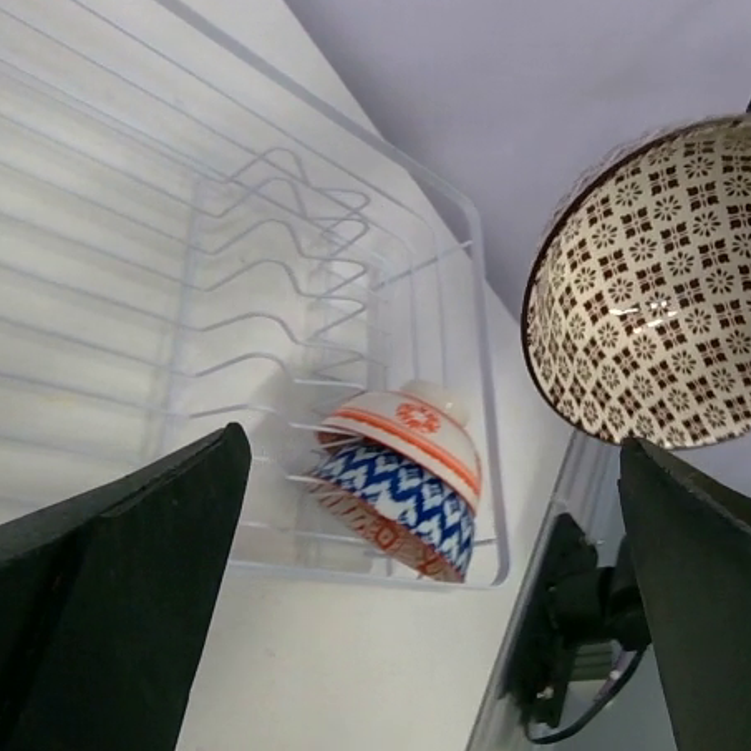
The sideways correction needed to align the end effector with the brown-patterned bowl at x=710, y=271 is 10 cm right.
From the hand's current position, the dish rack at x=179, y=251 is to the left.
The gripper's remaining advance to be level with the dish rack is 26 cm.
